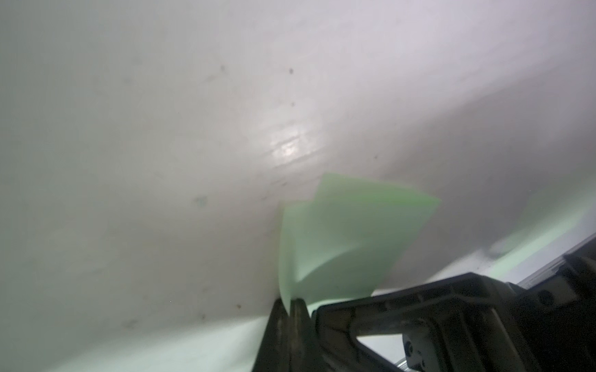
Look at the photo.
**What's the camera depth reading for the spot at (374, 176) (millimetres)? Leave out the unit.**
72

**What's the depth of the spot at (312, 125) in this frame (millimetres)? Leave out the unit.**
54

**What depth would a depth sensor at the camera report for the spot at (490, 101) (millimetres)? Leave out the unit.**
72

